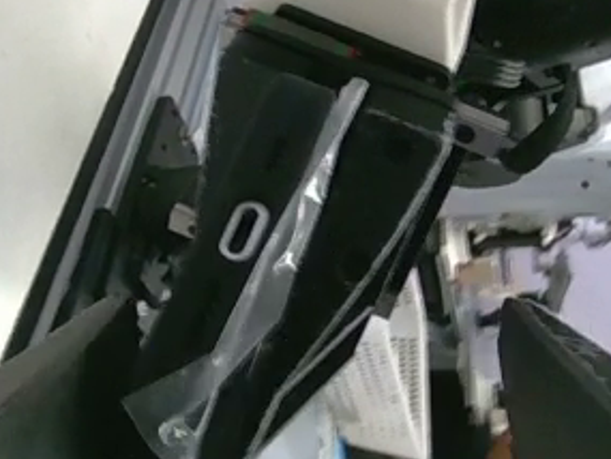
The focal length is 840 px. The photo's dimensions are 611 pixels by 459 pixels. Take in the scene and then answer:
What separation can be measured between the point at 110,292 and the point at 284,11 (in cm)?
33.6

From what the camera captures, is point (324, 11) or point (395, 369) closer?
point (324, 11)

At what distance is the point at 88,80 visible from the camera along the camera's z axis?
54.7cm

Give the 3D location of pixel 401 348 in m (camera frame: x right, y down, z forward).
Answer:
(0.125, 0.153, 1.087)

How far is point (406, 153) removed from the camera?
0.207m

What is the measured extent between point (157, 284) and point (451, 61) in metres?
0.390

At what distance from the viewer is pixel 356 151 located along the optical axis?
21.0 cm

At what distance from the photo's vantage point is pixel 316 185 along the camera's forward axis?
146 mm

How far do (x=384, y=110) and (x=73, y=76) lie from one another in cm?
36.6

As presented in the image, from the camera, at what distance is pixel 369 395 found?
96.4cm

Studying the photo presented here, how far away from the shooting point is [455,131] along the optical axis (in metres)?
0.217

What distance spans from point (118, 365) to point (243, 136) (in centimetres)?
4.4

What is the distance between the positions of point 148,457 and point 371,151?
0.325 ft

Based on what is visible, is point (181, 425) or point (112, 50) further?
point (112, 50)

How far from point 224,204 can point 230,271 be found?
0.038 ft

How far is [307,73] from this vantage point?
208 millimetres

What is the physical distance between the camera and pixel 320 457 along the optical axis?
0.951 meters

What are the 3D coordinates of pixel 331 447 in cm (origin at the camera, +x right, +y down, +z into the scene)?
(3.1, 26.0, 100.9)

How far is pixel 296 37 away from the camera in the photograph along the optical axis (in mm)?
209

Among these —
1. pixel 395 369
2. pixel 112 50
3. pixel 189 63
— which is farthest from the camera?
pixel 395 369

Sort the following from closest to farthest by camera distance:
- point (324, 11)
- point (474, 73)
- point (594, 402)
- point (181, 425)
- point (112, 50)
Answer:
point (594, 402), point (181, 425), point (324, 11), point (474, 73), point (112, 50)

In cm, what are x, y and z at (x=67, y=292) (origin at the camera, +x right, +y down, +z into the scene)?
(-13.8, 3.7, 49.2)
